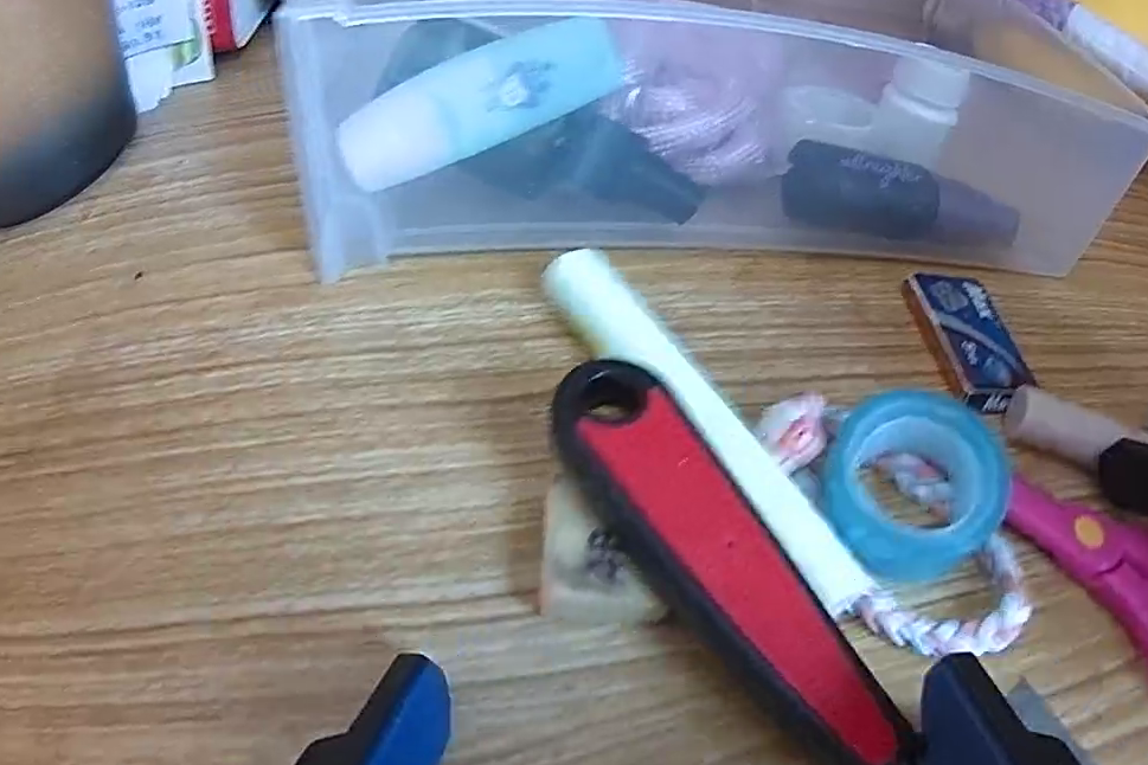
Edge to edge, the tape roll at (x=931, y=428) spans 39 mm.
A straight line from the tape roll at (x=931, y=428) to the cream tube at (x=609, y=315) would be 76 mm long.
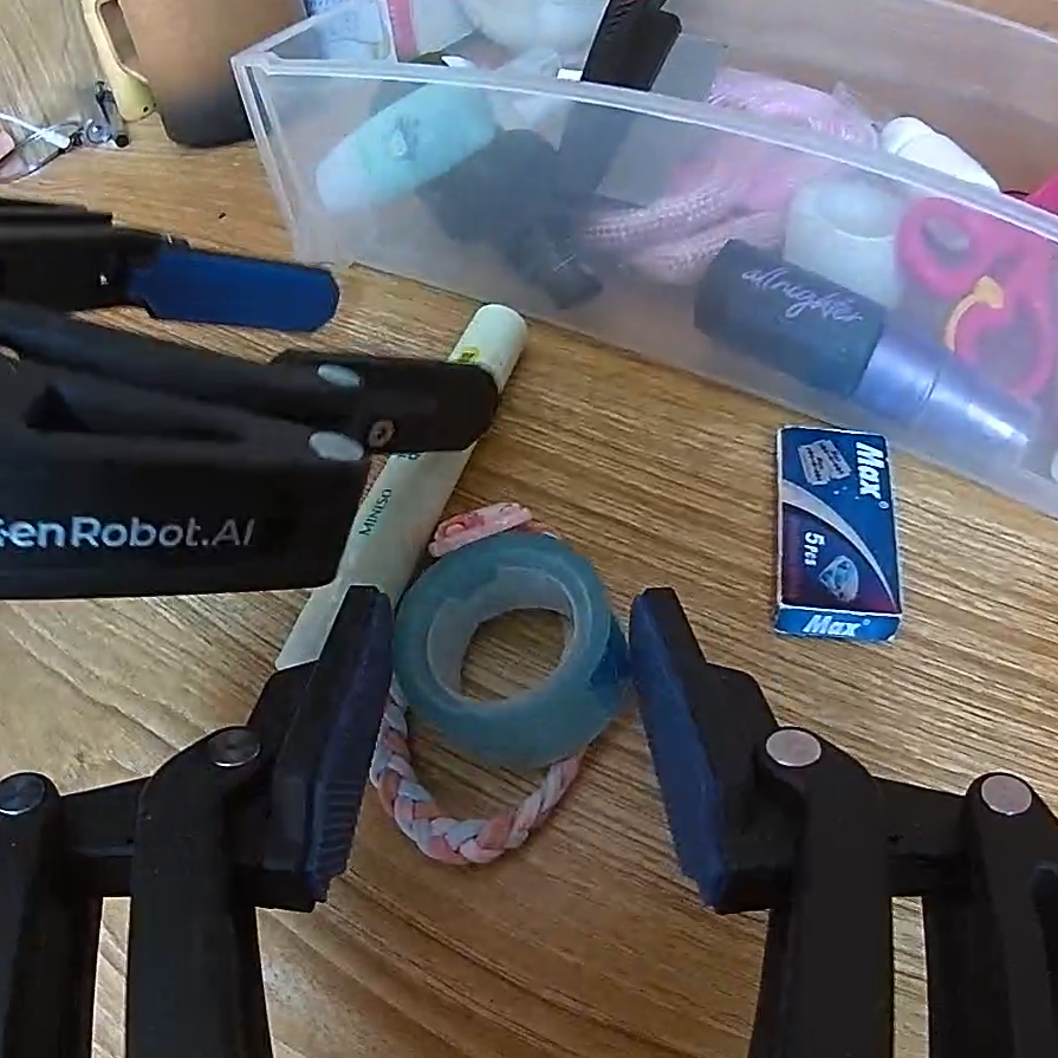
A straight line from the blue packet at (x=837, y=540) to the tape roll at (x=508, y=572) would be 69 mm long.
